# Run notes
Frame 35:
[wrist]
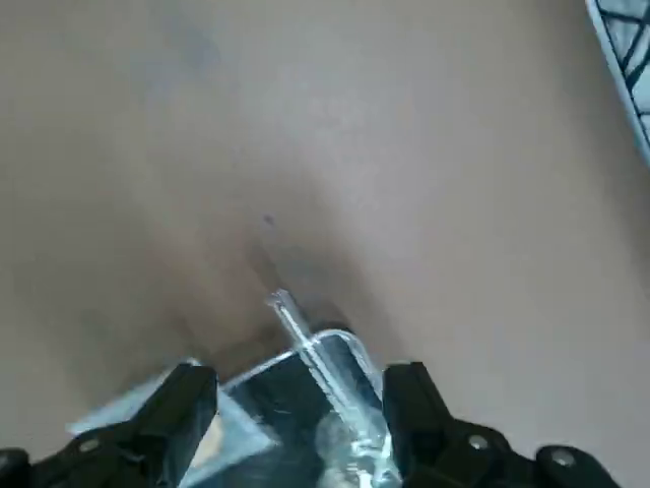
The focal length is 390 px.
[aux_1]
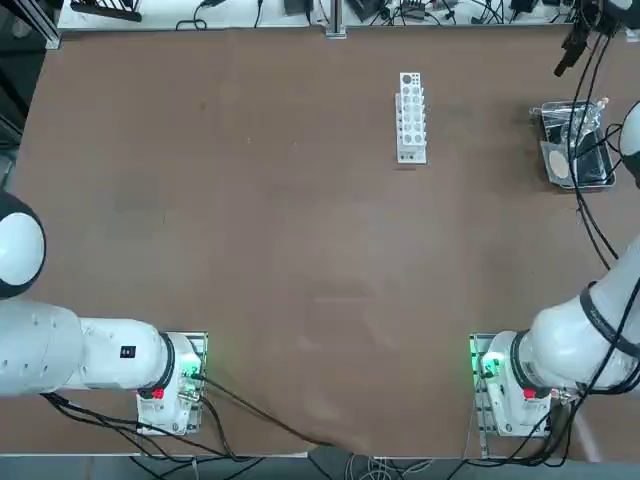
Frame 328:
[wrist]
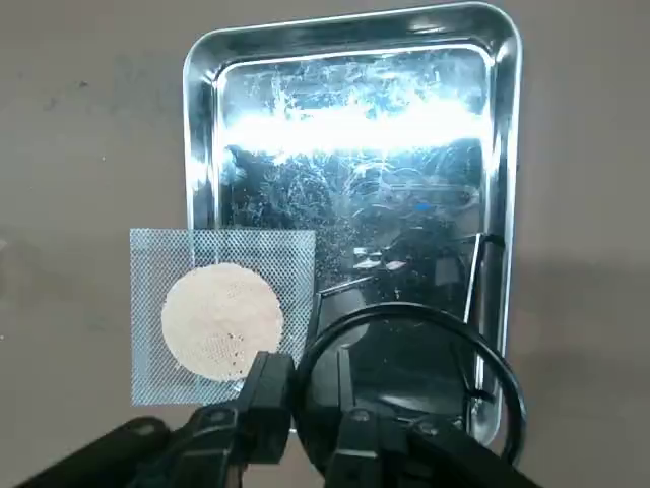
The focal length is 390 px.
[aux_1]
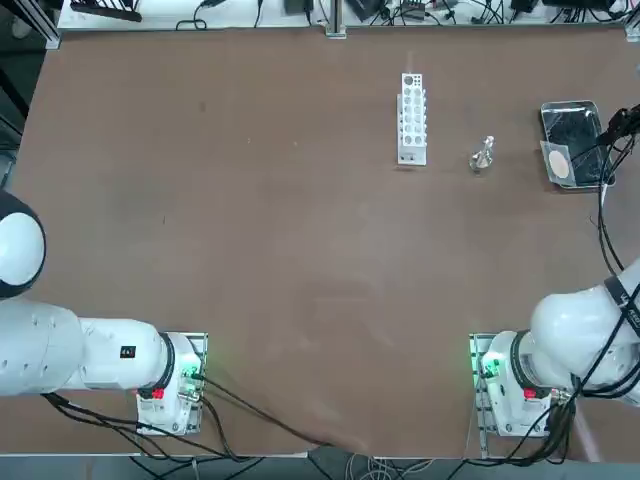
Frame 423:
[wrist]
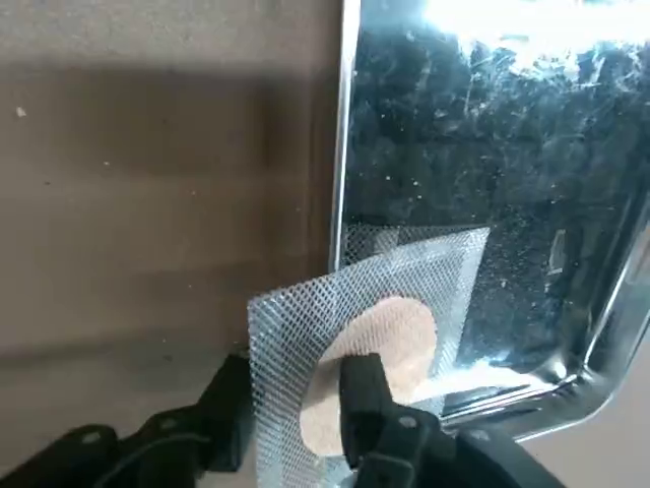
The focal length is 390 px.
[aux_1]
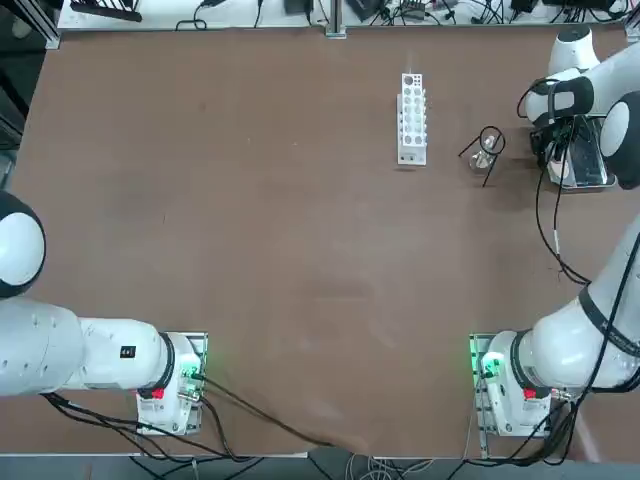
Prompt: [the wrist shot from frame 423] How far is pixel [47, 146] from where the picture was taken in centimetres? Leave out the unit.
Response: 11.8

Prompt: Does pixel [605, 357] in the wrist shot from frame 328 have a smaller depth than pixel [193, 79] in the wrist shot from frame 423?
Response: No.

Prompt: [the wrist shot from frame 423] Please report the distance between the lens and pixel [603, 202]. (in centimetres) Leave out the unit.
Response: 20.7

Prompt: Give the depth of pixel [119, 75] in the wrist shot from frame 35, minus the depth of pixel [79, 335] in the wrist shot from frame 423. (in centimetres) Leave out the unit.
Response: 18.0

